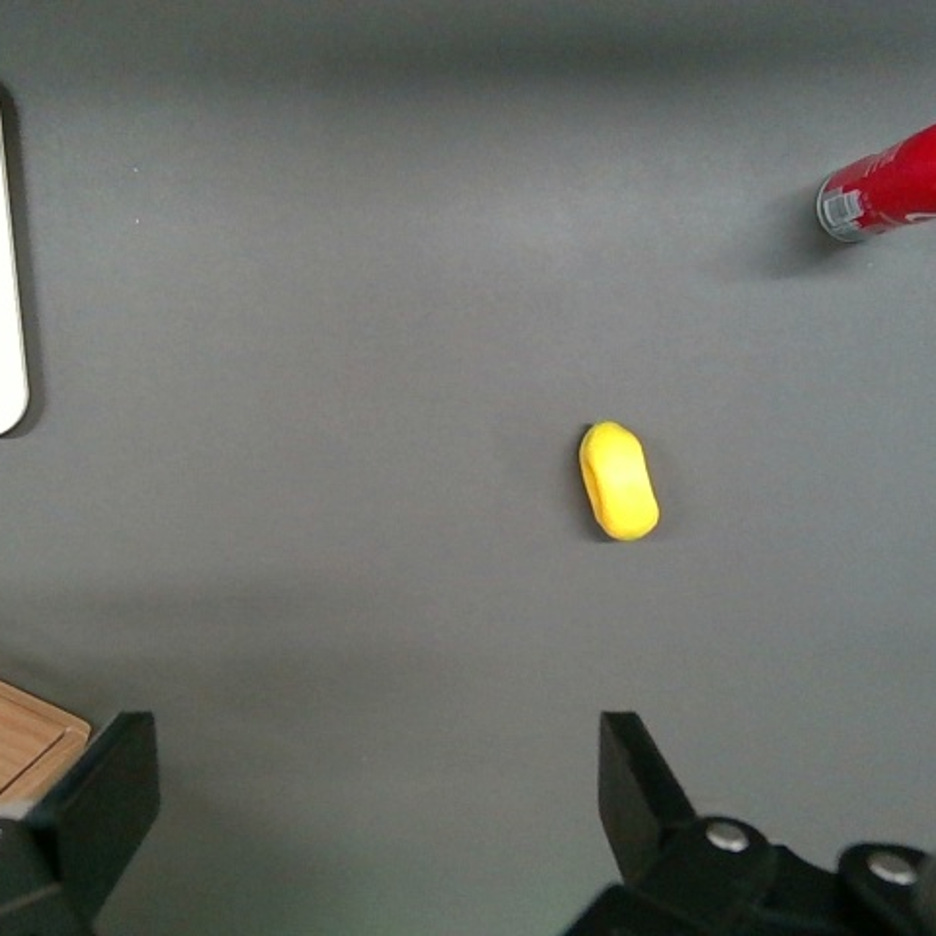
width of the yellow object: 4 cm
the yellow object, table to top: 6 cm
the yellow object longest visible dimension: 8 cm
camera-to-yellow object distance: 50 cm
